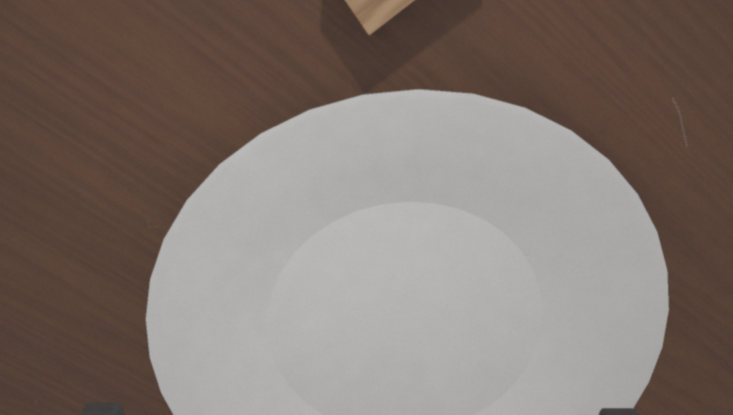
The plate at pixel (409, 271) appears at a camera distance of 21.1 centimeters.
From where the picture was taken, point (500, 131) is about 17.5 centimeters away.
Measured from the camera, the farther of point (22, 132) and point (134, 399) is point (134, 399).
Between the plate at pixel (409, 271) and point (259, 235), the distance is 6.8 centimeters.
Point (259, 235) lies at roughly 19.5 centimeters from the camera.
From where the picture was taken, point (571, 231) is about 19.7 centimeters away.
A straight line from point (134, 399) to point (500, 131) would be 22.1 centimeters long.
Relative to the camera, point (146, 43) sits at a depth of 17.6 centimeters.
